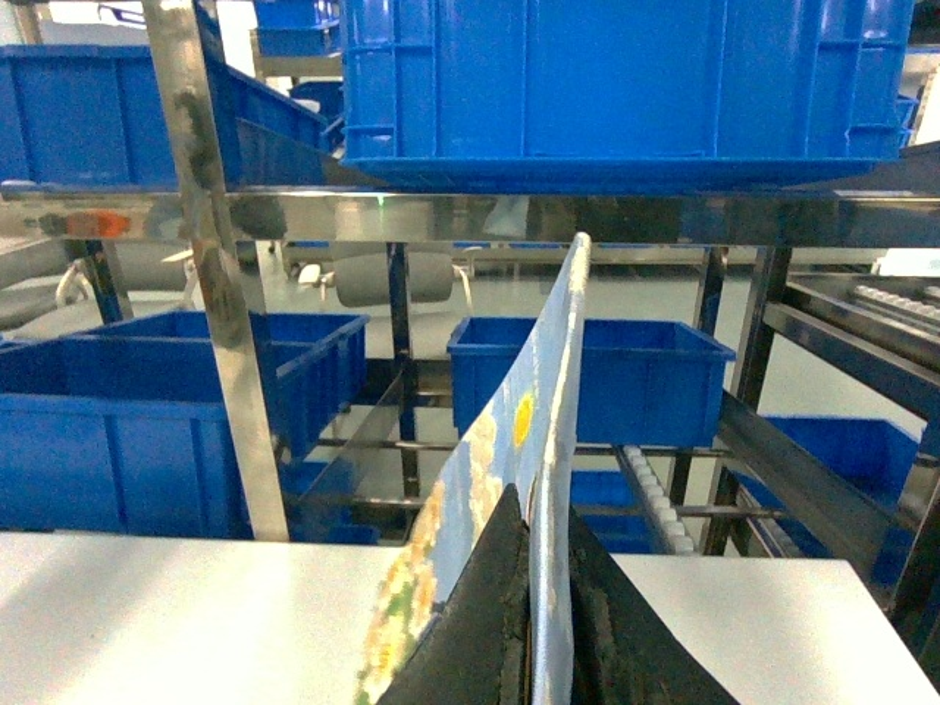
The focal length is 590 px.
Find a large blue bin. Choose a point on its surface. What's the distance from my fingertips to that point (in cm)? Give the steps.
Where the fingertips would meet: pixel (533, 498), depth ≈ 10.1 cm
Large blue bin: pixel (504, 96), depth ≈ 42.4 cm
Ahead = object depth − fingertip depth = 42.4 − 10.1 = 32.3 cm
Right of the fingertips ≈ 0.8 cm
Down from the fingertips ≈ -21.8 cm
Total distance = √(ahead² + right² + down²) = √(32.3² + 0.8² + (-21.8)²) = 39.0 cm
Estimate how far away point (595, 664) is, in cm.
6.5
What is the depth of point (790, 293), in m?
1.078
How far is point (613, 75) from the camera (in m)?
0.415
